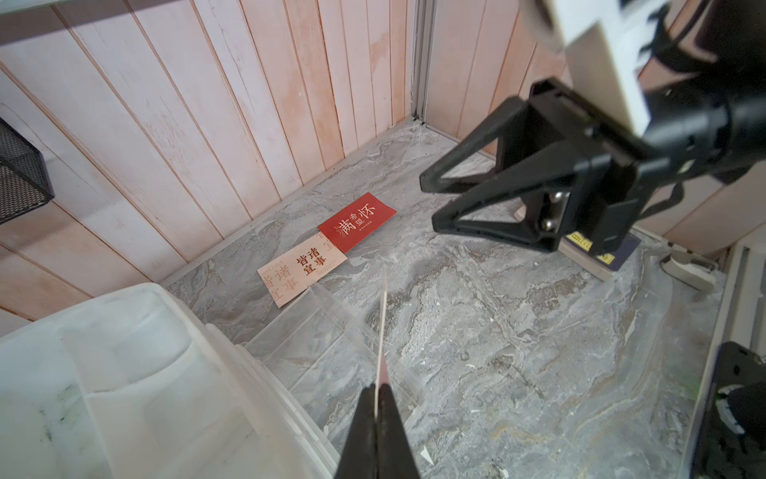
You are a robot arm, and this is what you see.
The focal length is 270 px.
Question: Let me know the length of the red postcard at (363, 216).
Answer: Approx. 0.132m

